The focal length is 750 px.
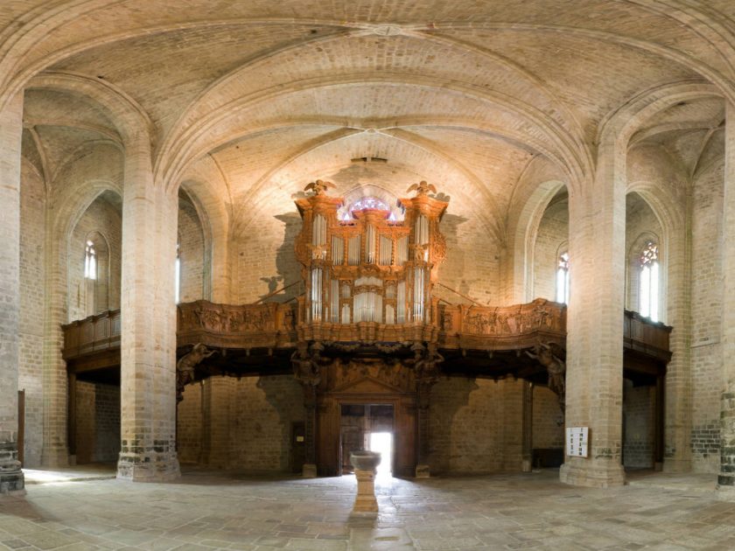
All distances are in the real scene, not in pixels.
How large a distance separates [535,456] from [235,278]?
10.8 m

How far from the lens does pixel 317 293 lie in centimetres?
1914

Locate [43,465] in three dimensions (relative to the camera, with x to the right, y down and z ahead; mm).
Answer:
(-8785, 5157, 20438)

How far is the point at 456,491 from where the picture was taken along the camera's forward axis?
15.8m

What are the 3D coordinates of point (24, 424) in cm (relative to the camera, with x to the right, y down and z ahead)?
(-920, 401, 2025)

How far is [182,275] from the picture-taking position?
24.8 m

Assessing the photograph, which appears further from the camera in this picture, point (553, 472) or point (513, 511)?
point (553, 472)

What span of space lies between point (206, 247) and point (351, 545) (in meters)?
15.5

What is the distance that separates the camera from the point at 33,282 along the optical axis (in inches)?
822

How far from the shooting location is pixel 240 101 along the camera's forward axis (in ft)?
58.5

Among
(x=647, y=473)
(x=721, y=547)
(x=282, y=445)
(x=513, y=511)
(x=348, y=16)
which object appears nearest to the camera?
(x=721, y=547)

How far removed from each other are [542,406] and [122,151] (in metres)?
14.4

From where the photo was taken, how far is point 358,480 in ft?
39.8

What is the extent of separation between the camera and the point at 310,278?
759 inches

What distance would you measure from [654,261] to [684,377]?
12.9ft

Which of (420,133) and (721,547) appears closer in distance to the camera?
(721,547)

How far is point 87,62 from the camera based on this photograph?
605 inches

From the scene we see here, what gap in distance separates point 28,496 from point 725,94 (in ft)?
46.9

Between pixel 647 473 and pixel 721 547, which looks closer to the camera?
pixel 721 547

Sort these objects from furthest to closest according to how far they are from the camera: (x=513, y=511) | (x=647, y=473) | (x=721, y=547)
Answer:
(x=647, y=473), (x=513, y=511), (x=721, y=547)

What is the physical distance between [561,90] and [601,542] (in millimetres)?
10531

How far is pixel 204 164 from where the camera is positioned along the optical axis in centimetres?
2162

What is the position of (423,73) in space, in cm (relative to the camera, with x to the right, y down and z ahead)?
(130, -468, 1744)
